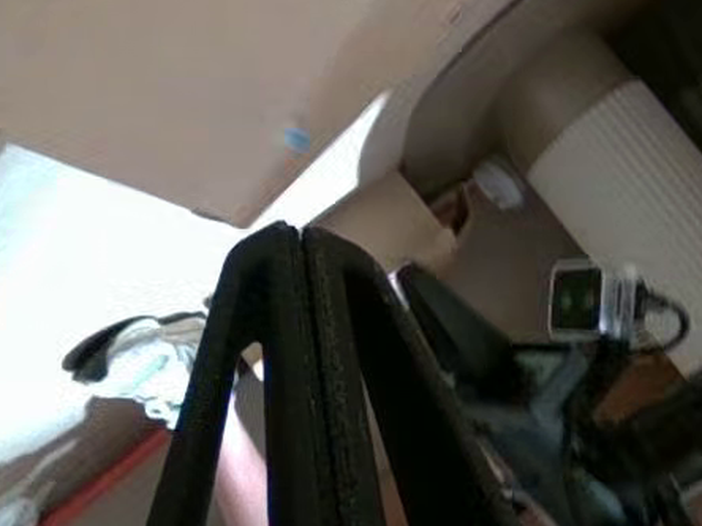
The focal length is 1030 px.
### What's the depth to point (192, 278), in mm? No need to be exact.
1071 mm

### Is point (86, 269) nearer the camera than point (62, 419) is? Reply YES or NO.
YES

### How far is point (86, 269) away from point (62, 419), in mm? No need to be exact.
384 mm

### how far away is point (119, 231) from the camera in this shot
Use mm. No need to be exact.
844 mm

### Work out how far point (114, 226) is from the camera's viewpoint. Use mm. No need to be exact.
828 mm

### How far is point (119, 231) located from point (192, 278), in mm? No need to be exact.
233 mm

